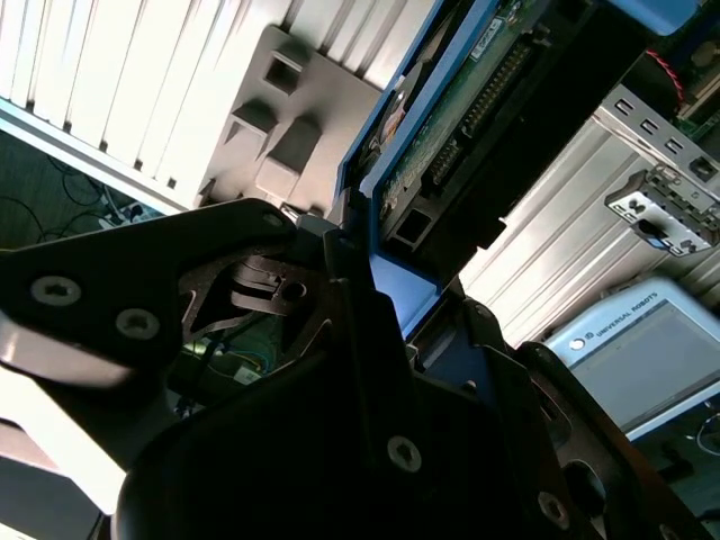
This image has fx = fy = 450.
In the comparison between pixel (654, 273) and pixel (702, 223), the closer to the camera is pixel (702, 223).
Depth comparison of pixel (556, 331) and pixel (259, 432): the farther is pixel (556, 331).
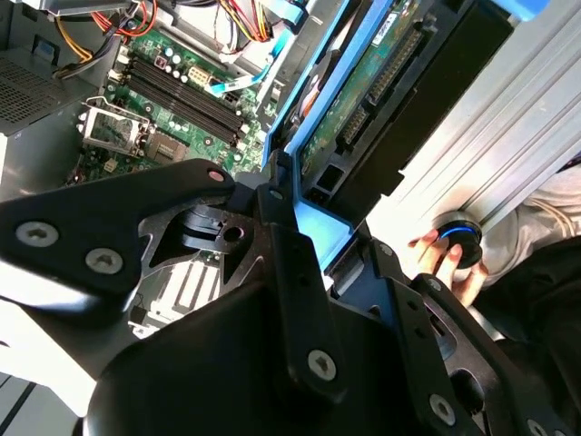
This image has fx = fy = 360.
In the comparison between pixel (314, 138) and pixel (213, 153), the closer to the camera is pixel (314, 138).
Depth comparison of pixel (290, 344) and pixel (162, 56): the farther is pixel (162, 56).
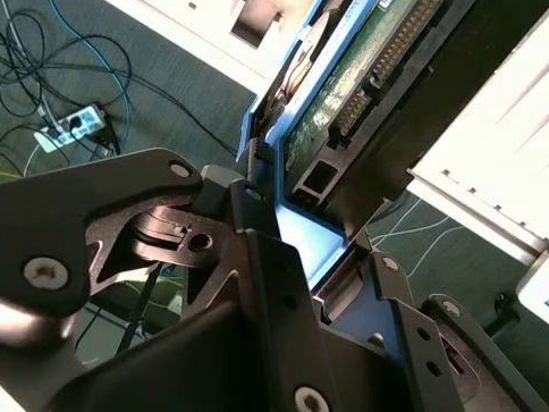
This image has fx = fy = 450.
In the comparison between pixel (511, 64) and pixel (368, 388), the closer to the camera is pixel (368, 388).
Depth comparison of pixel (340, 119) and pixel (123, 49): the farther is pixel (123, 49).
